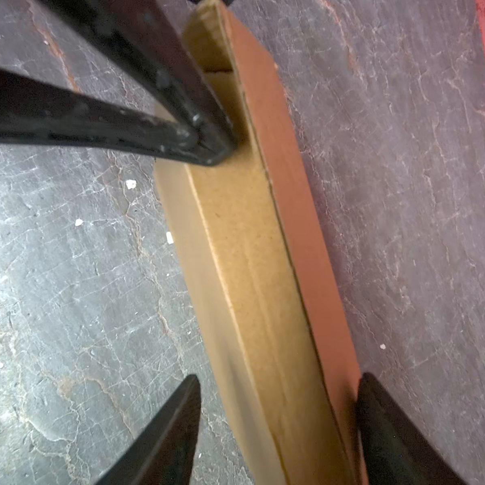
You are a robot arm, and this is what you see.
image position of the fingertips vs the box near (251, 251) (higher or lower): Lower
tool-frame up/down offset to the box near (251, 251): Up 4.3 cm
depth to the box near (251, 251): 8.9 cm
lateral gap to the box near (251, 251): Left 0.6 cm
